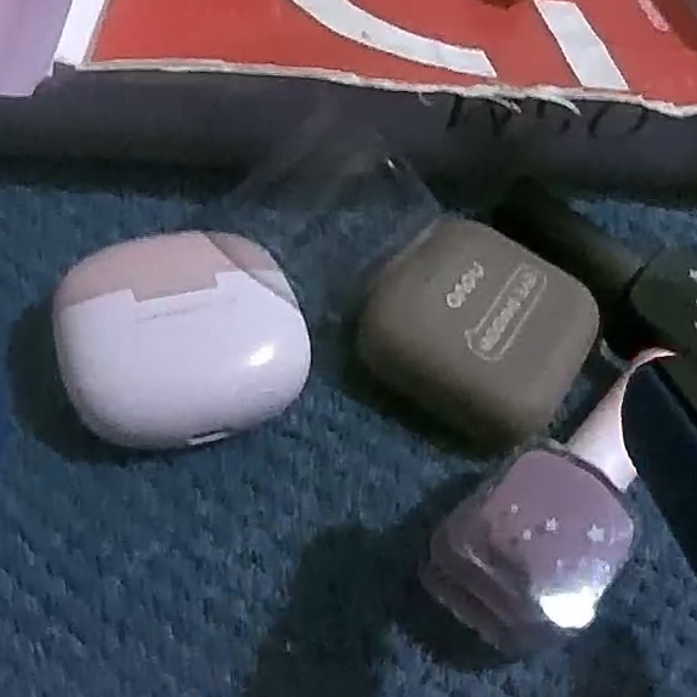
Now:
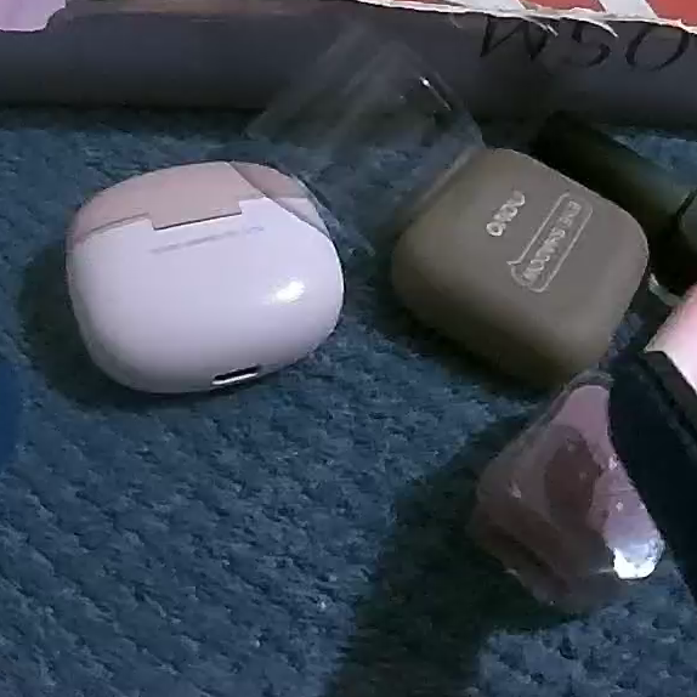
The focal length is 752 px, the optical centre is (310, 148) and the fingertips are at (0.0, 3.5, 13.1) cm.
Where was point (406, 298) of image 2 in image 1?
[369, 362]
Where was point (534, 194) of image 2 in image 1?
[493, 266]
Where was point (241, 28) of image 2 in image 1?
[217, 97]
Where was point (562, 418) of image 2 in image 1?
[510, 479]
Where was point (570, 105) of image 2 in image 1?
[533, 169]
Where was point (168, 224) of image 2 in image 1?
[148, 295]
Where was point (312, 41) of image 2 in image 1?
[287, 112]
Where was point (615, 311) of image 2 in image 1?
[565, 376]
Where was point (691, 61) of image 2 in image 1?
[651, 132]
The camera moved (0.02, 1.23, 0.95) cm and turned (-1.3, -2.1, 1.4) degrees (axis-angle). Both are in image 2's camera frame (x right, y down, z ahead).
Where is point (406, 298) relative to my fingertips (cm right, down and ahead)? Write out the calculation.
In image 1: (369, 362)
Lens distortion: too large to triangulate
Estimated depth ≈ 14.9 cm
Right of the camera = (x - centre x) * depth / focal length = (406 - 310) * 14.9 / 752 = 1.9 cm
Down from the camera = (y - centre y) * depth / focal length = (298 - 148) * 14.9 / 752 = 3.0 cm
From the fingertips = (right, down, depth) - fingertips = (1.9, 3.0, 14.9) - (0.0, 3.5, 13.1) = (1.9, -0.5, 1.8) cm
Is that point where the fingertips would close? no
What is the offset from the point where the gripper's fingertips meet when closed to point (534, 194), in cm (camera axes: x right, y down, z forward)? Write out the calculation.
In image 1: (493, 266)
Lens distortion: small
Without the rotation = (493, 266) rotated by (1.3, 2.1, -1.4) degrees = (524, 245)
Disparity in y = 245 - 194 = 51 px
Pixels from centre = 245 - 148 = 97 px
Depth = (focal length * move down - pixels from centre * move ahead) / disparity = (752 * 1.23 - 97 * 0.95) / 51 = (924.96 - 92.15) / 51 = 832.81 / 51 = 16.3 cm
Right of the camera = (x - centre x) * depth / focal length = (534 - 310) * 16.3 / 752 = 4.9 cm
Down from the camera = (y - centre y) * depth / focal length = (194 - 148) * 16.3 / 752 = 1.0 cm
From the fingertips = (right, down, depth) - fingertips = (4.9, 1.0, 16.3) - (0.0, 3.5, 13.1) = (4.9, -2.5, 3.2) cm
Is that point where the fingertips would close? no
